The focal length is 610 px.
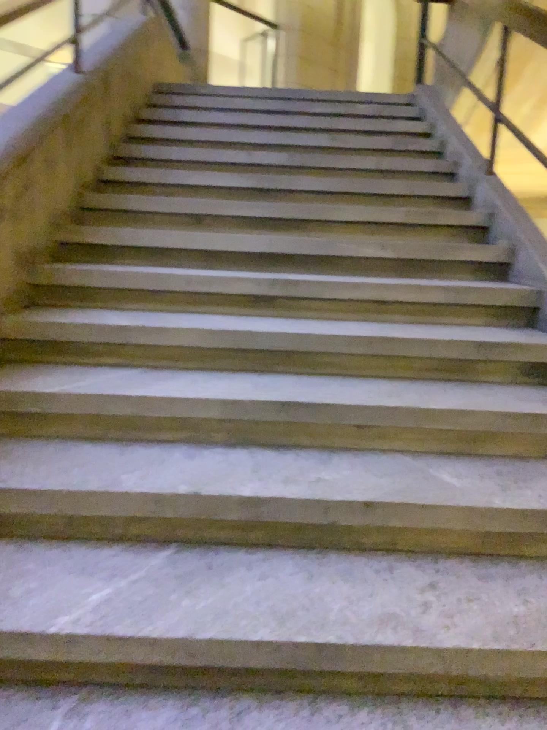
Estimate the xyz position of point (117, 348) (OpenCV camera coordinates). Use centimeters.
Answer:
(-54, -3, 213)

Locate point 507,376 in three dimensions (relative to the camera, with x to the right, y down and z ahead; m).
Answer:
(0.81, 0.07, 2.11)

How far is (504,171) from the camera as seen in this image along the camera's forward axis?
4.59 metres

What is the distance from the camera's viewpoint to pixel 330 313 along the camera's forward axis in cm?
234

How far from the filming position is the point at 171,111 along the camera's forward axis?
168 inches

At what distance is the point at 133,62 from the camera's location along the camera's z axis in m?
3.95

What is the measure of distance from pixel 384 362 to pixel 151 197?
5.26 feet

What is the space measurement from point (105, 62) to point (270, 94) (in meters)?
1.65

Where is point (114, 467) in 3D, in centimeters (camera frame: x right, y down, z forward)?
(-41, 29, 159)

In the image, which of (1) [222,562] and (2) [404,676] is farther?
(1) [222,562]

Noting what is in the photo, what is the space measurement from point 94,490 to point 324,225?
1.82 meters

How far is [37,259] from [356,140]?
89.8 inches

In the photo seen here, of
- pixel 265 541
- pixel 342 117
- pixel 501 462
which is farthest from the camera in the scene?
pixel 342 117

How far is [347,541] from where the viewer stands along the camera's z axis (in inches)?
60.6

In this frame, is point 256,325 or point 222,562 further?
point 256,325

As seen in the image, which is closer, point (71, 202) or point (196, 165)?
point (71, 202)

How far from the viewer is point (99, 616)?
4.07 feet

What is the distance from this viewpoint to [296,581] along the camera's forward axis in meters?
1.39

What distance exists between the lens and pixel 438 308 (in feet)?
7.89

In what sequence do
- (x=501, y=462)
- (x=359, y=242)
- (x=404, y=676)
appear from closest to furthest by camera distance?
(x=404, y=676) → (x=501, y=462) → (x=359, y=242)

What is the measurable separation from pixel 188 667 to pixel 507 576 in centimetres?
77

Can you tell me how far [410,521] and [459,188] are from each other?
2139 millimetres

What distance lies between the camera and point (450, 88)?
4.41 meters
